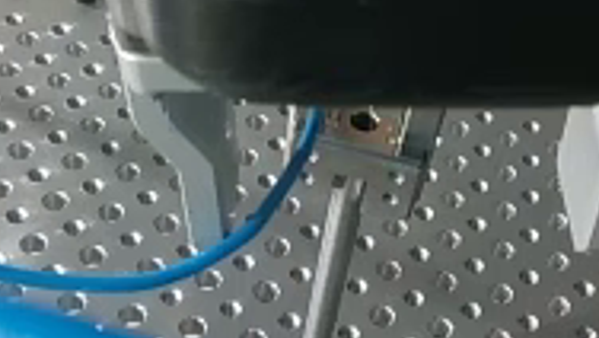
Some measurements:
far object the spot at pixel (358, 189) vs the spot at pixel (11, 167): The spot at pixel (11, 167).
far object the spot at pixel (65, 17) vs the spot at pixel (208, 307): The spot at pixel (65, 17).
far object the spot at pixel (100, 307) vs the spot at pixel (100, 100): The spot at pixel (100, 100).
